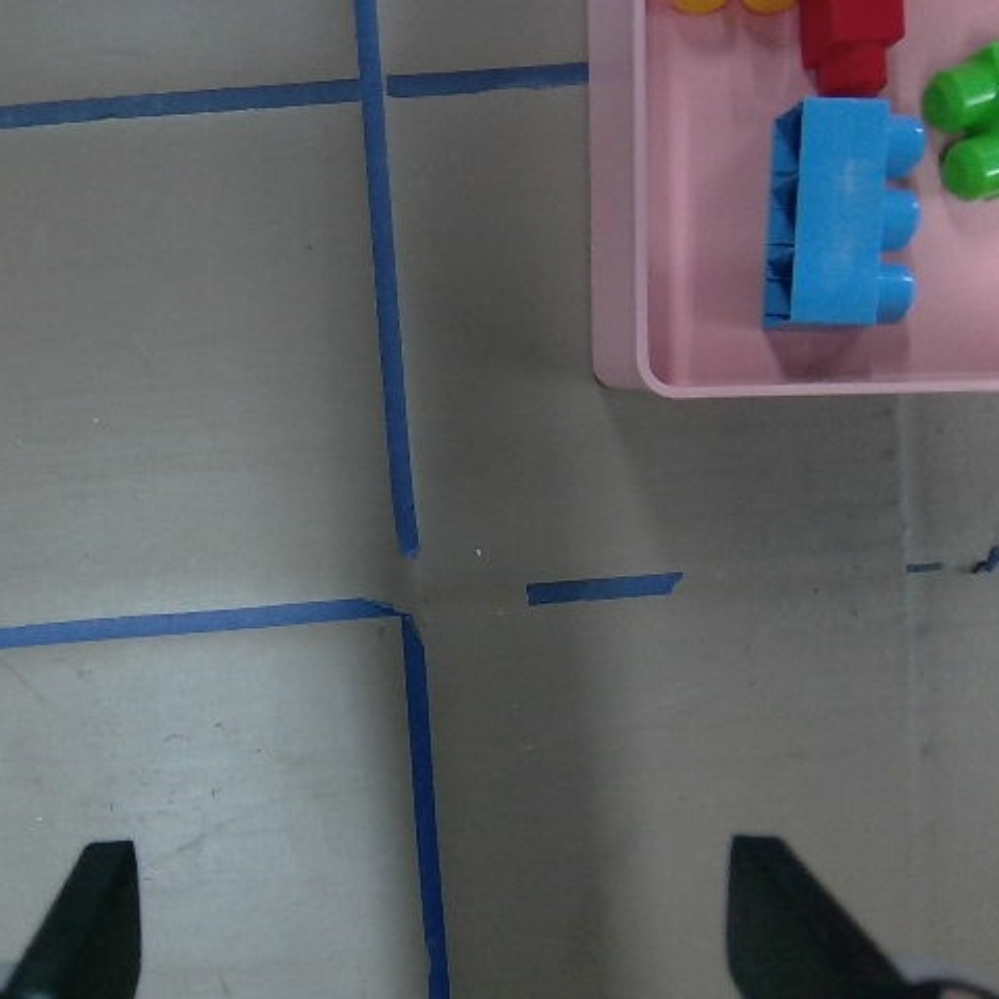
Holding the camera still, in which sideways direction must the red block @ 841,53 be moved to be centred in the image?
left
For the blue block @ 841,146 to end up horizontally centred in the image, which way sideways does it need to move?
left
